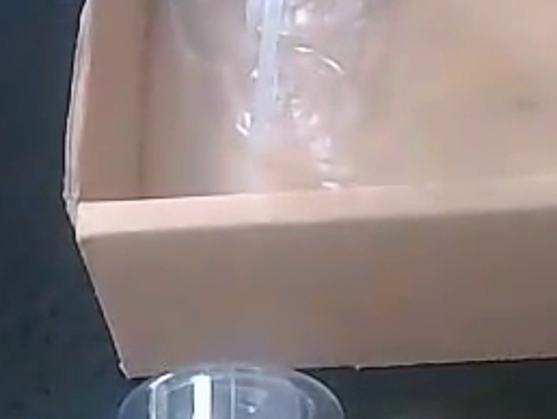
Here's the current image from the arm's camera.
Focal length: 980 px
Query: Give an estimate of the distance between point [350, 415] and point [270, 46]. I need it in inches. Leave out the unit.
Result: 3
Query: Give an estimate of the distance between point [374, 227] and point [413, 167]. I need it in inches. Leave out the unit.
Result: 3
Query: Give an estimate of the distance between point [402, 273] and point [156, 59]. I need it in inches. Leave out the unit.
Result: 5
Query: how far away is point [350, 415] from the camera in this shot
I need it in inches. Leave out the unit.
Result: 8
